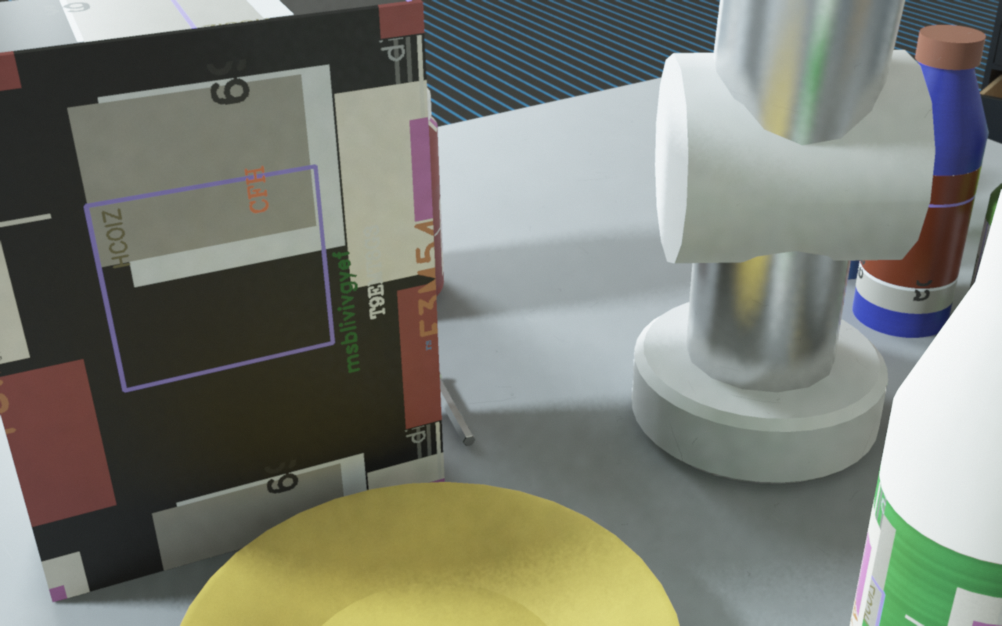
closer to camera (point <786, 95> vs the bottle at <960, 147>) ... point <786, 95>
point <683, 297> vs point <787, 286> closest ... point <787, 286>
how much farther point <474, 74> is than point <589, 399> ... 3.007 m
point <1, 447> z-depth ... 0.536 m
